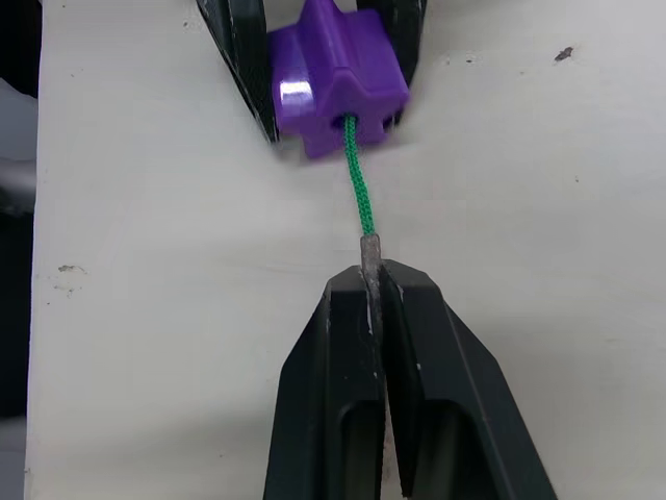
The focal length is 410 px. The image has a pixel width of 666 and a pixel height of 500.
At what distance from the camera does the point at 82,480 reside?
8.9 centimetres

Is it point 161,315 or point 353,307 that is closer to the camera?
point 353,307

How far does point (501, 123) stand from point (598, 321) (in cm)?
5.8

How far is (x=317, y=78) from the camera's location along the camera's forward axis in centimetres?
9.5

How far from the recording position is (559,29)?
4.98 inches

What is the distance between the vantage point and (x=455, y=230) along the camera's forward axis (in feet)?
0.340

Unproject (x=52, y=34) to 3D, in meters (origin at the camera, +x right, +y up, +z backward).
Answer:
(-0.096, 0.072, -0.138)

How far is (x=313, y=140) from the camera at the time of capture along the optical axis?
0.352 feet

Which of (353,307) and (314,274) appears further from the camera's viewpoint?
(314,274)

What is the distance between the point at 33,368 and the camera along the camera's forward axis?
0.322 ft

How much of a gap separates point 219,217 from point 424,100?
0.222ft

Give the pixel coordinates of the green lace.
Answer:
(360, 194)

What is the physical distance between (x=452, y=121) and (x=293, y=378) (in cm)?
8.5

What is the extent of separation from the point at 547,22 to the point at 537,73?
2.2 centimetres

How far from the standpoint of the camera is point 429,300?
7.6 cm

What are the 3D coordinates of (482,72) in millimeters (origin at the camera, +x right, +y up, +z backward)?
(45, 52, -121)

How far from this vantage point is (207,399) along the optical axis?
0.306 feet

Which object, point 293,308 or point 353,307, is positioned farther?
point 293,308
